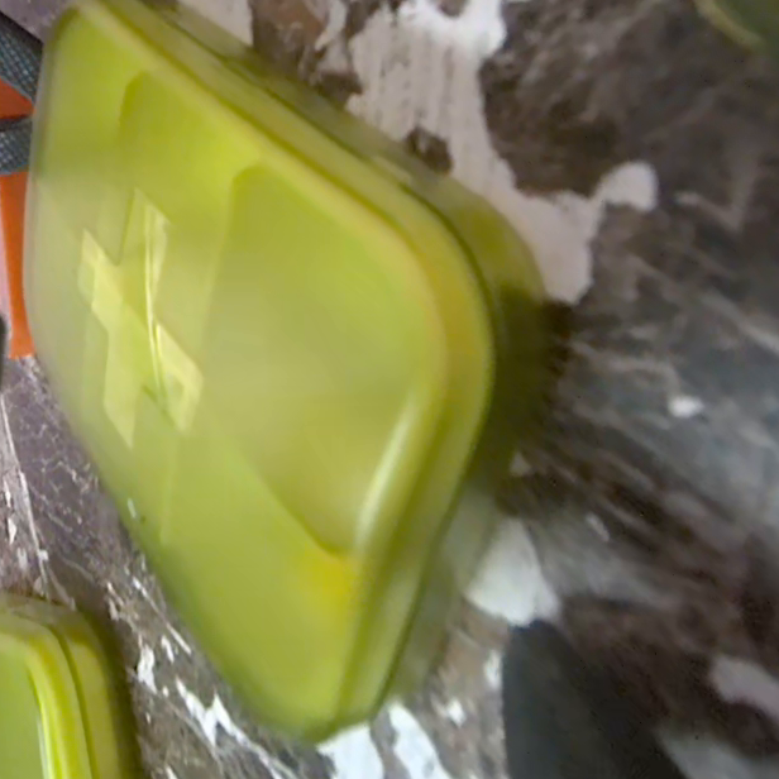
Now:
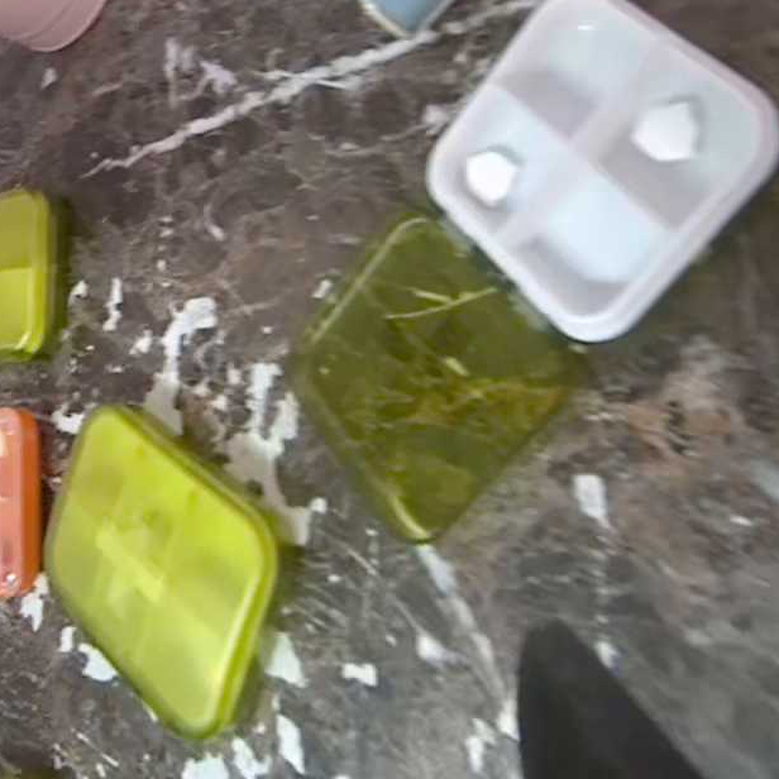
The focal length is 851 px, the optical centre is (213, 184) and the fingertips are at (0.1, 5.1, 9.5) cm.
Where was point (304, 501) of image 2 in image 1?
[580, 178]
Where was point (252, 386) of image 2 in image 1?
out of view
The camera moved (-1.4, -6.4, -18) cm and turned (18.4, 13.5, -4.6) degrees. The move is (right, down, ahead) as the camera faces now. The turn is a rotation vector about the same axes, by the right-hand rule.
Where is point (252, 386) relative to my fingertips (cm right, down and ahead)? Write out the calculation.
In image 1: out of view, so can't triangulate
Estimated depth ~ 29.0 cm
Right of the camera ~ 1.3 cm
Down from the camera ~ 6.4 cm
From the fingertips = (right, down, depth) - fingertips = (1.3, 6.4, 29.0) - (0.1, 5.1, 9.5) = (1.2, 1.3, 19.5) cm
Between the fingers? no
